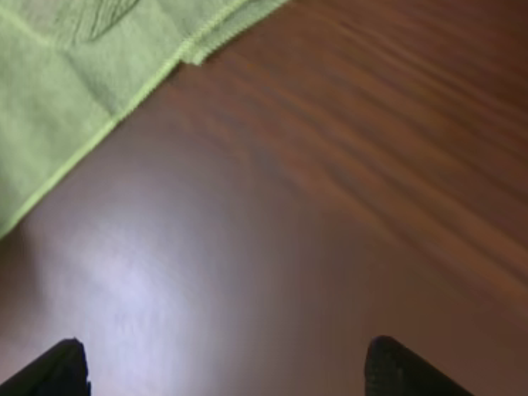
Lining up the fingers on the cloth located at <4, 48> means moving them 13.6 centimetres to the left and 4.0 centimetres up.
